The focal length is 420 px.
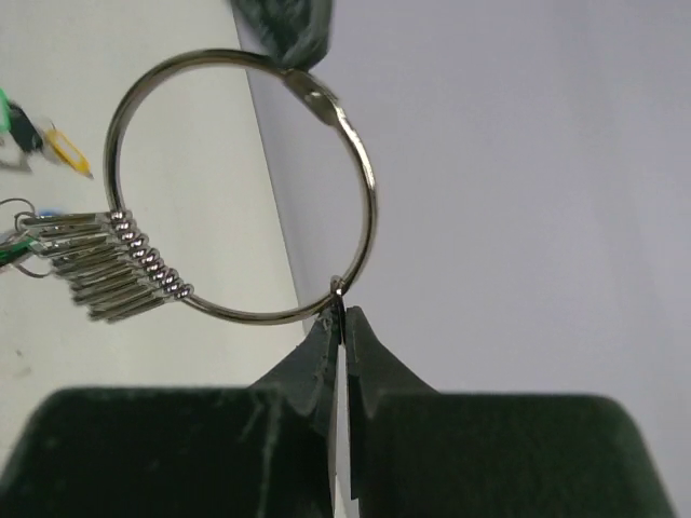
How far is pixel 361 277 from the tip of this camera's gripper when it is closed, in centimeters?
61.3

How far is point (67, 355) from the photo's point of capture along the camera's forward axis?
0.384 meters

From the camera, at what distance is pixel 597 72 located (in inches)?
23.56

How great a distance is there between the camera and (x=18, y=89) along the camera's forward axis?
40.0cm

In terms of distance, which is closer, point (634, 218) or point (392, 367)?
point (392, 367)

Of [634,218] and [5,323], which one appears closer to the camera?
[5,323]

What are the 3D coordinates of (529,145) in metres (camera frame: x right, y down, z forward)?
(0.280, -0.179, 0.641)

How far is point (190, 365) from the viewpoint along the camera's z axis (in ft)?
1.688

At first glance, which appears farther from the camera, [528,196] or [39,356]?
[528,196]

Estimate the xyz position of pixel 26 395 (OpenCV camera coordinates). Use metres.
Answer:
(-0.268, 0.111, 0.347)

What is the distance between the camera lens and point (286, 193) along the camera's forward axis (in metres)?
0.806

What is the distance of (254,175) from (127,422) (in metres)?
0.745

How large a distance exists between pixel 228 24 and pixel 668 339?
0.897m

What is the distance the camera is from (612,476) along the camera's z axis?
30mm

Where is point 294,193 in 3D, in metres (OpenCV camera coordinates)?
(-0.101, -0.130, 0.801)

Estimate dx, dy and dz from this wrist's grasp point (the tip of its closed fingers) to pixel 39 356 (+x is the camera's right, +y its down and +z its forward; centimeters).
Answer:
(-26.7, 6.5, 21.3)

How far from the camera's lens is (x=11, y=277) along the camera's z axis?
35.6cm

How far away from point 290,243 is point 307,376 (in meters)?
0.736

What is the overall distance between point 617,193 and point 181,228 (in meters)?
0.613

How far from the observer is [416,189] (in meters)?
0.713

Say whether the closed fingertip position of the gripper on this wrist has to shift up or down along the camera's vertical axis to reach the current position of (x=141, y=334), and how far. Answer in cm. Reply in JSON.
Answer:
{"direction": "down", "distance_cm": 6.2}

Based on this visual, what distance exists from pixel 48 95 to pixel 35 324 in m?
0.235

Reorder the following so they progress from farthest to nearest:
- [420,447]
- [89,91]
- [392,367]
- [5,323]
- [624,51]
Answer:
[624,51] → [89,91] → [5,323] → [392,367] → [420,447]

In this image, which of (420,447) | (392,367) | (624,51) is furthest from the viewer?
(624,51)

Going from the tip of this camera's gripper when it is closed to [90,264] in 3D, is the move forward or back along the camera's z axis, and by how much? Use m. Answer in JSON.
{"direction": "back", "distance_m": 0.032}

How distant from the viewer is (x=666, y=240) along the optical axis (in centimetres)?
58.1

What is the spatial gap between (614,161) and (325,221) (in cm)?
46.8
